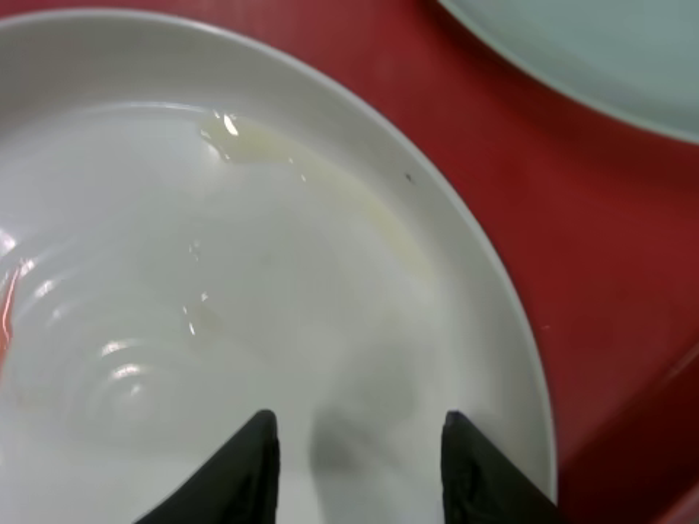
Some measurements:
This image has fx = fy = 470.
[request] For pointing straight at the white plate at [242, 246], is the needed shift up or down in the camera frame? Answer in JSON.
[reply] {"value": "up"}
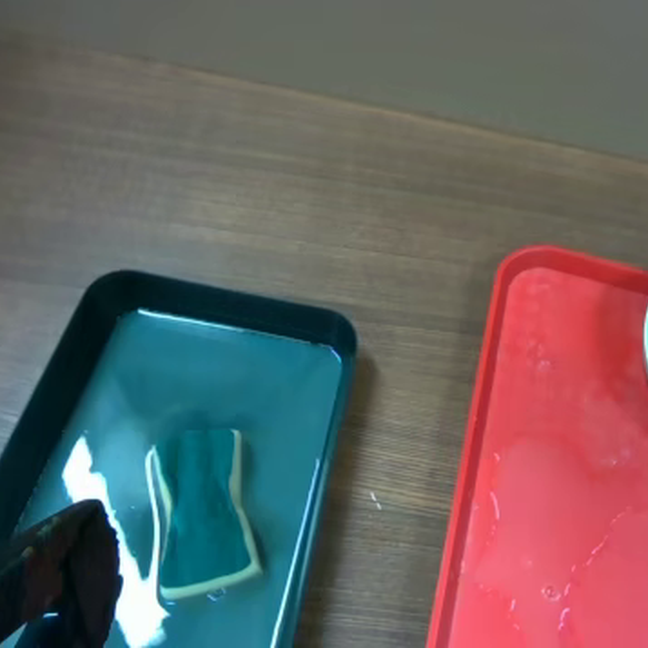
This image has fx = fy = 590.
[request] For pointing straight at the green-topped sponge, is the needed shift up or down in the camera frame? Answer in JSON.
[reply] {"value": "down"}
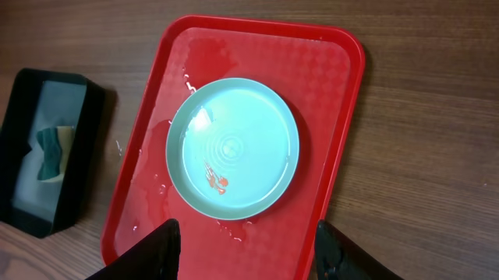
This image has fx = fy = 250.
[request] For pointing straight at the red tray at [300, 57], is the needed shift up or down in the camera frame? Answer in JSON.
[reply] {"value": "up"}
